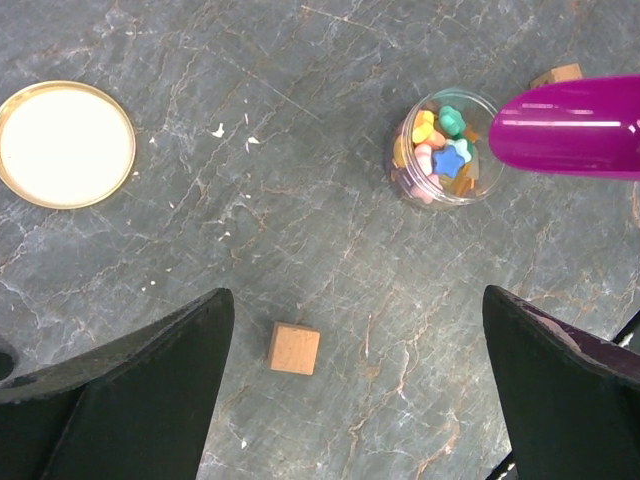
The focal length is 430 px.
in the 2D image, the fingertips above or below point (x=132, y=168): below
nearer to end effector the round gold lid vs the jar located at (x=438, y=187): the jar
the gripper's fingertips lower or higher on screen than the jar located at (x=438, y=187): lower
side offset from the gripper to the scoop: right: 16 cm
